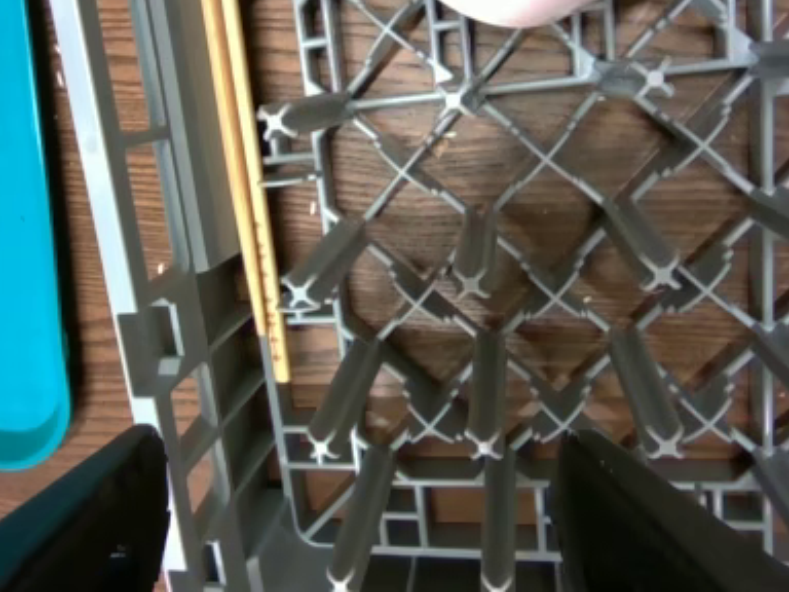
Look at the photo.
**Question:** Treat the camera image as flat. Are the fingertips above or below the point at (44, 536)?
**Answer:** above

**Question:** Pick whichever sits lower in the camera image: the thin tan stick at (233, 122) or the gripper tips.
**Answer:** the gripper tips

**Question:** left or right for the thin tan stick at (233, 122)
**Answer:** left

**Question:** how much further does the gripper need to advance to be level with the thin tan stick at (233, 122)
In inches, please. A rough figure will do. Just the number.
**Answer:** 7

